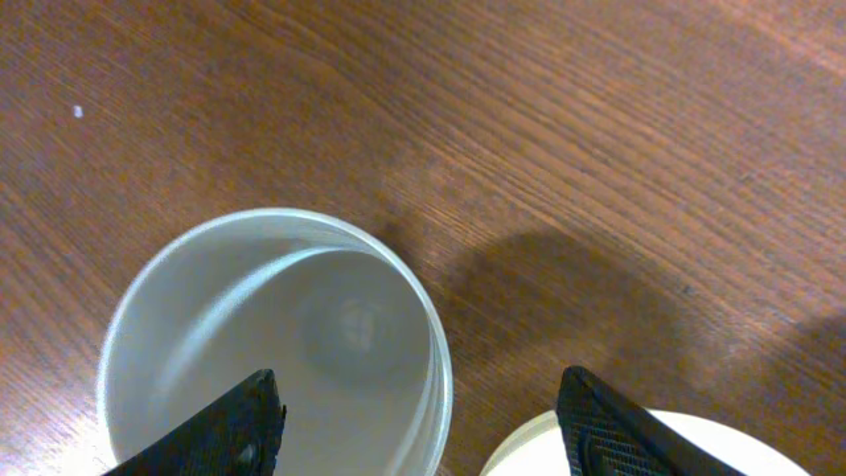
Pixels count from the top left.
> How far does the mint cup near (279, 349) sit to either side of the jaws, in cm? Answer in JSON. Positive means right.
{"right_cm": -5.6}
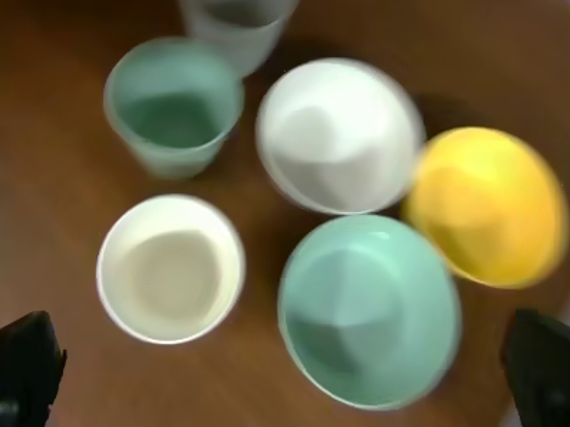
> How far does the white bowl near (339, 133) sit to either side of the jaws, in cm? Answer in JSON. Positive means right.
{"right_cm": 4.3}
